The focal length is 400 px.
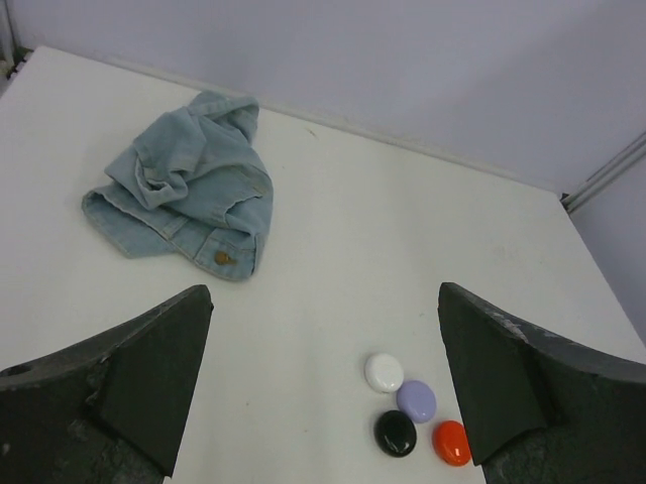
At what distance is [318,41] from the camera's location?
2.097 feet

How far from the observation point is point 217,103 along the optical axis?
551 mm

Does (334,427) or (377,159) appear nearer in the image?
(334,427)

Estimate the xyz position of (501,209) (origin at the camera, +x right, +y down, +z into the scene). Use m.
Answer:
(0.365, -0.068, 0.832)

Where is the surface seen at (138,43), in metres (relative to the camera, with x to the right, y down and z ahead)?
(-0.301, -0.313, 0.617)

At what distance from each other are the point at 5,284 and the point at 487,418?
1.507 feet

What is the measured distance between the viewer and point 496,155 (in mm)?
874

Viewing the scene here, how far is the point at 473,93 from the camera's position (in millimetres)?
739

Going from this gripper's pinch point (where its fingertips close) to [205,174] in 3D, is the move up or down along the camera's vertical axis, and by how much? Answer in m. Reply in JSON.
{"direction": "up", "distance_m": 0.106}

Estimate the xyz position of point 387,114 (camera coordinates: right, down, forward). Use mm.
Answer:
(112, -247, 765)

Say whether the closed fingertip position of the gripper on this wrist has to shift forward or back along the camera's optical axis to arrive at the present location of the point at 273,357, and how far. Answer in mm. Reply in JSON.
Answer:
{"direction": "forward", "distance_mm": 299}

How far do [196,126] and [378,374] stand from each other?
37.4 centimetres

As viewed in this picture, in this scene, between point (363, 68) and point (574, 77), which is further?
point (574, 77)

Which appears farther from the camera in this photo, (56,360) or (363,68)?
(363,68)

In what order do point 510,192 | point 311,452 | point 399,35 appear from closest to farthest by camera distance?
point 311,452 → point 399,35 → point 510,192

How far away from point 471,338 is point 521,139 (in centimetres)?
85.1

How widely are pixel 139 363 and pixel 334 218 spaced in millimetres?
536

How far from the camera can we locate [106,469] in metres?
0.079

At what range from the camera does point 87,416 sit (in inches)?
2.85

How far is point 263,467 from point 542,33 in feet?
2.497

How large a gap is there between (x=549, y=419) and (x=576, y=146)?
3.197 feet

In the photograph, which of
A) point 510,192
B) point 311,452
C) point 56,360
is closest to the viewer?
point 56,360

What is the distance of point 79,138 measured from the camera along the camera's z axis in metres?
0.524

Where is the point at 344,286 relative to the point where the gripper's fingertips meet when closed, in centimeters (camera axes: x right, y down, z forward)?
(2.4, 4.4, 39.9)

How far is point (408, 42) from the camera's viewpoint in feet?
2.135

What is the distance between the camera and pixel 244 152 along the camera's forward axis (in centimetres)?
54.9

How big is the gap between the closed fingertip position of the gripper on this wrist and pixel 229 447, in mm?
306
